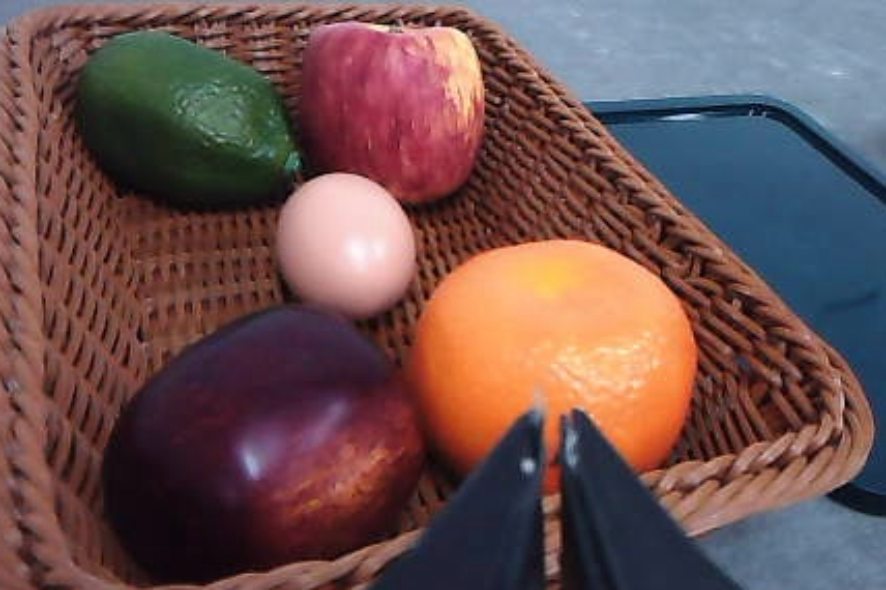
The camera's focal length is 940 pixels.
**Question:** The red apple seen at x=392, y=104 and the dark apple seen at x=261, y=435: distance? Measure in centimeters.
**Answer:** Approximately 16.5 cm

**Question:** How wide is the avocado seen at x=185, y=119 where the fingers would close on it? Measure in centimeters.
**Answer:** Approximately 5.8 cm

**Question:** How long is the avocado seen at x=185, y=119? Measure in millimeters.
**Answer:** Approximately 82 mm

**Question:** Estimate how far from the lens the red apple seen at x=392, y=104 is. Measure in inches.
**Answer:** Approximately 13.2 in

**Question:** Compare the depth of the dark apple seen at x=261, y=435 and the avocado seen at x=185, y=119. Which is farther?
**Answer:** The avocado

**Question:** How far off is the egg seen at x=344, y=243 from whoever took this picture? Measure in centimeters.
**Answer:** Approximately 28.9 cm

